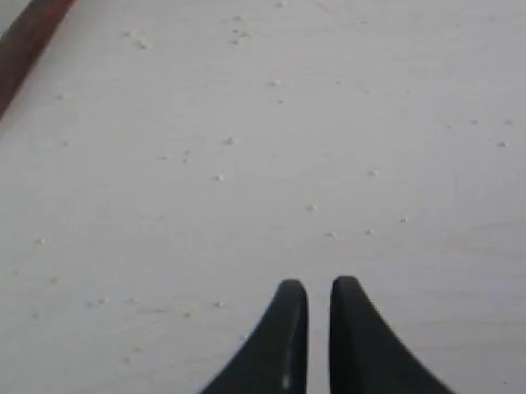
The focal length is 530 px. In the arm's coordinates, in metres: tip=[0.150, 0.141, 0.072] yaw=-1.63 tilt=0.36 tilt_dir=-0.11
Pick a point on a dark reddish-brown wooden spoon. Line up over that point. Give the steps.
Dark reddish-brown wooden spoon: pixel (0, 76)
Spot straight below the gripper: (309, 259)
Offset right in the image ~ -0.114 m
Offset up in the image ~ 0.065 m
Image right, in the arm's axes = (cos(yaw), sin(yaw)) = (cos(-1.63), sin(-1.63)) = (-0.059, -0.998)
Image up, in the arm's axes = (-sin(yaw), cos(yaw)) = (0.998, -0.059)
Move = offset right * image right + offset up * image up = -0.114 * (-0.059, -0.998) + 0.065 * (0.998, -0.059) = (0.072, 0.110) m
New position = tip + move = (0.150, 0.141) + (0.072, 0.110) = (0.222, 0.251) m
Distance to move = sqrt(0.072**2 + 0.110**2) = 0.131 m
Lined up to begin with (within 0.02 m)? 0.131 >= 0.02, so no
